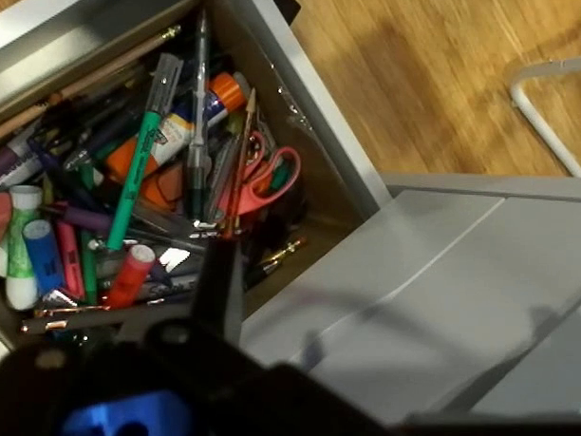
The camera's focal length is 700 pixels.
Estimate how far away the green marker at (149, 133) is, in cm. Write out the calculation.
Physical span ≈ 13.3 cm
Edges: (117, 249), (172, 55)
Span in the image = √((172 - 117)² + (249 - 55)²) = 202 px
Distance = focal length × physical span / span in the image = 700 × 13.3 / 202 = 46.1 cm
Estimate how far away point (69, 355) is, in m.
0.109
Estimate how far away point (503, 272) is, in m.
0.299
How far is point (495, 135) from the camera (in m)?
1.076
